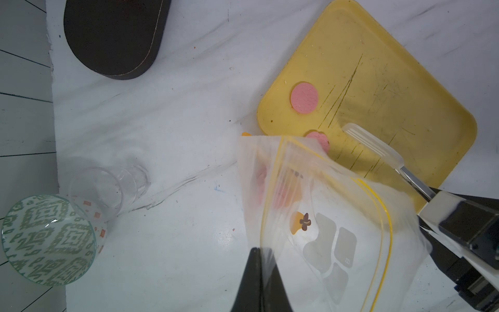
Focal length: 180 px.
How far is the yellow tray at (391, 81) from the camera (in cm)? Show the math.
True size ≈ 31.2 cm
Edge pixels: (292, 55), (453, 168)
Size in the image = sqrt((453 - 292)^2 + (168 - 55)^2) = 197 px
Depth = focal length * true size / size in the image = 180 * 31.2 / 197 = 28.5 cm
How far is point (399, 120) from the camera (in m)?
0.279
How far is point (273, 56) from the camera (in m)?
0.262
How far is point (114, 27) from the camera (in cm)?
23.2
